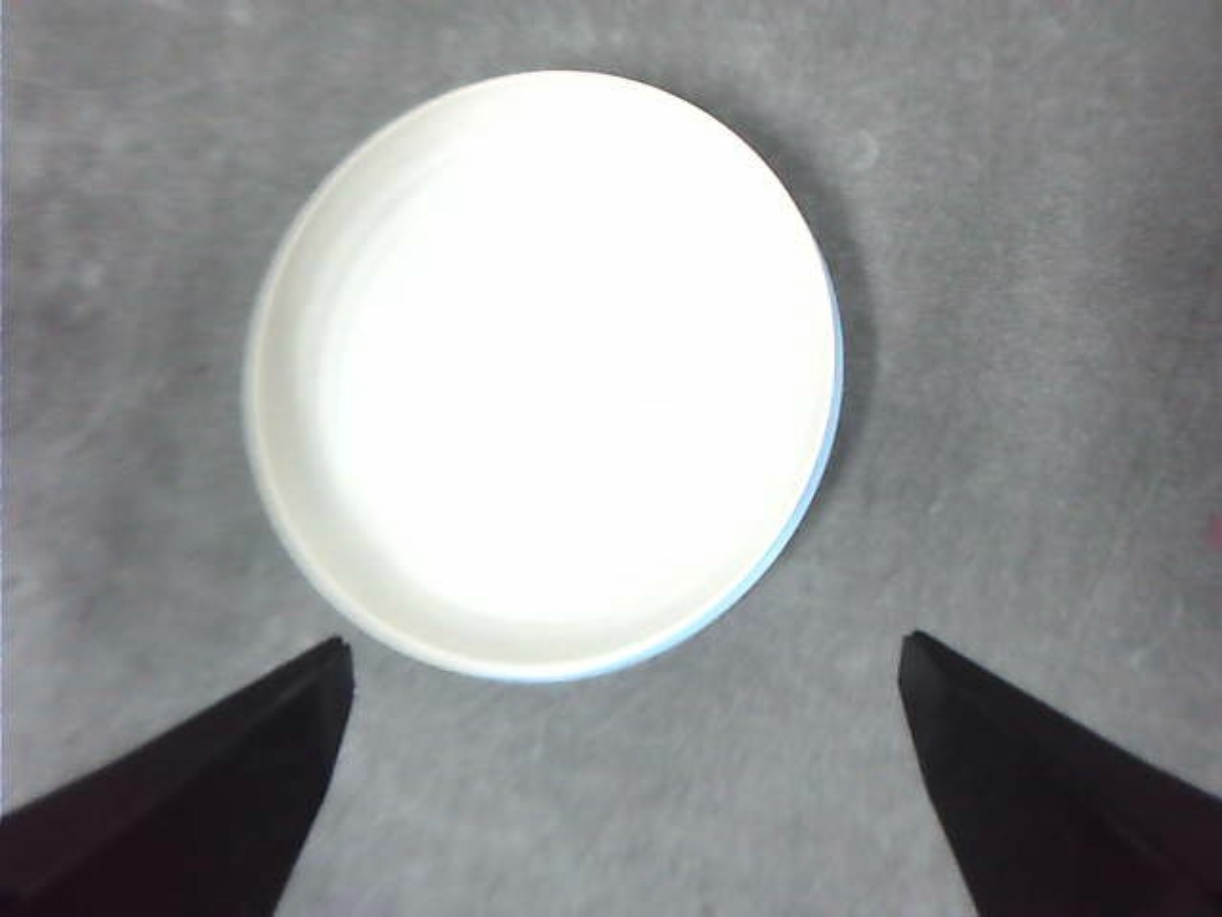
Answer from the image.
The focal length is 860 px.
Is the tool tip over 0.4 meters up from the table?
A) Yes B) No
B

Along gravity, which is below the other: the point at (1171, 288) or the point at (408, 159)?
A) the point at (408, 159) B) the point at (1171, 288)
B

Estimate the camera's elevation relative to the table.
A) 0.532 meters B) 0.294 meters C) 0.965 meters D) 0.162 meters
B

